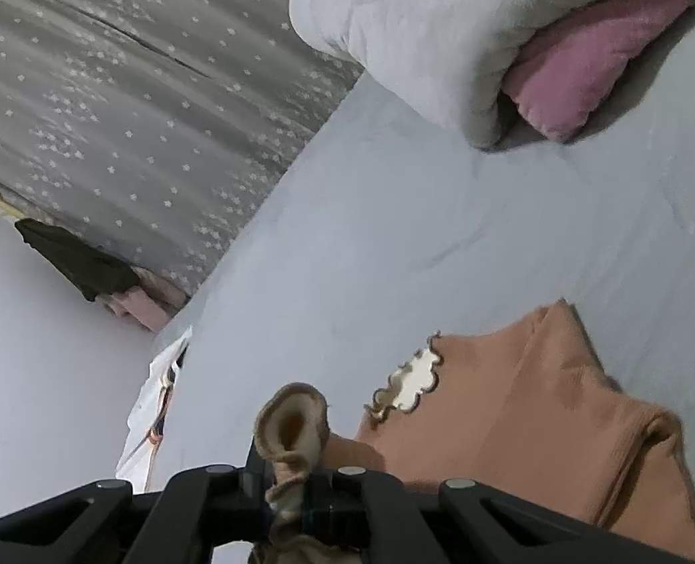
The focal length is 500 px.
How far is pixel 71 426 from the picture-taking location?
194.8cm

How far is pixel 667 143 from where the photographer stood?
315mm

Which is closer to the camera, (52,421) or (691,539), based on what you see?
(691,539)

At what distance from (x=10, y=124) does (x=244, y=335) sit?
2.17m

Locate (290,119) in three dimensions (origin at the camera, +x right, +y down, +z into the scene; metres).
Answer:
(-0.253, -0.774, 2.262)

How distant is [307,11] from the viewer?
730mm

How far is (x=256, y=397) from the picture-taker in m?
0.74

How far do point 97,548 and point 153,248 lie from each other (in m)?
2.73

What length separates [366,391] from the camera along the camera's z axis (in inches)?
19.81

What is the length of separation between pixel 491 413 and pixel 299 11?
0.83 m

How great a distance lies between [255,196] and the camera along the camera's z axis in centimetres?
245.9

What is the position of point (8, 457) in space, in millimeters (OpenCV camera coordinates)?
(-1413, 719, 1642)

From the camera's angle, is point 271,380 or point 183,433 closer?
point 271,380

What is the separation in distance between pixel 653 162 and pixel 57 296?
2718 mm

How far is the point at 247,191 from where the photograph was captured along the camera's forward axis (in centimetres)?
244.8

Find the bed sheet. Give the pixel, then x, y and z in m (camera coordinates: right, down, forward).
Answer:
(554, 214), at (0.178, -0.060, 0.401)

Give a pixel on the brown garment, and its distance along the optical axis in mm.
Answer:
(521, 421), 307 mm

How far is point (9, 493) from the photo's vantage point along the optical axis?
1.54 meters

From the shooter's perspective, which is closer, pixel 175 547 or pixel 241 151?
pixel 175 547
